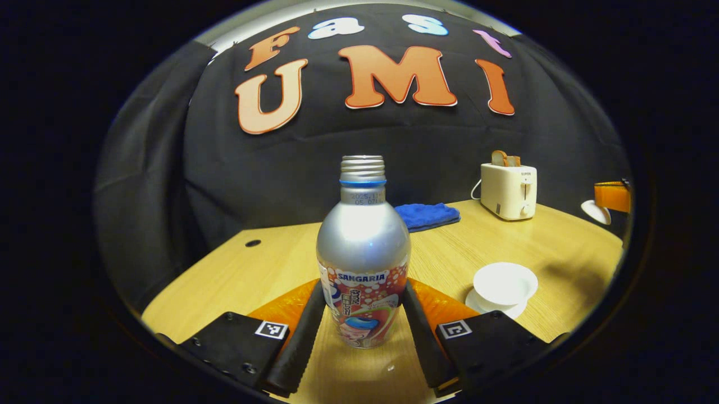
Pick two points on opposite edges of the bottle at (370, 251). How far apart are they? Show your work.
Real span ≈ 5.5 cm
Opposite edges: (317, 251), (410, 251)
Span in the image = 410 − 317 = 93 px
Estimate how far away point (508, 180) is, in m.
0.360
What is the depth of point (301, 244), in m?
0.461
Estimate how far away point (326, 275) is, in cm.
10.1
